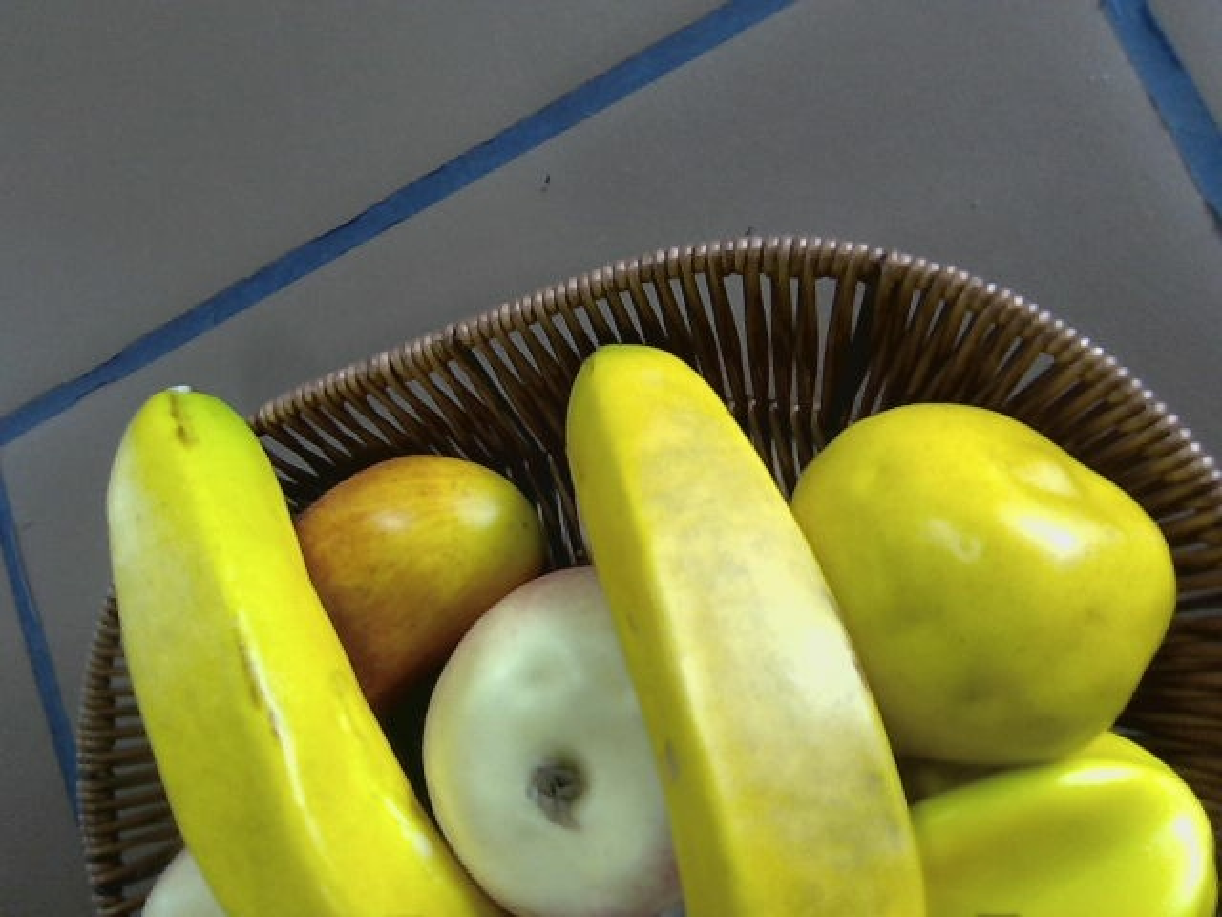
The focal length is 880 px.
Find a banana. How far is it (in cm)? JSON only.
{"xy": [791, 826], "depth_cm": 14.5}
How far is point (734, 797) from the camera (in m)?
0.15
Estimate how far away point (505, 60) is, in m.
0.28
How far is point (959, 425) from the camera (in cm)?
18.0
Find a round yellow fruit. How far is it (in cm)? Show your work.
Location: (1003, 581)
Edges: (927, 404), (1074, 748)
Span in pixels = √((1074 − 927)² + (748 − 404)²) = 374 px
Actual span ≈ 7.1 cm
Distance from the camera = focal length × actual span ÷ span in pixels = 880 × 7.1 ÷ 374 = 16.7 cm
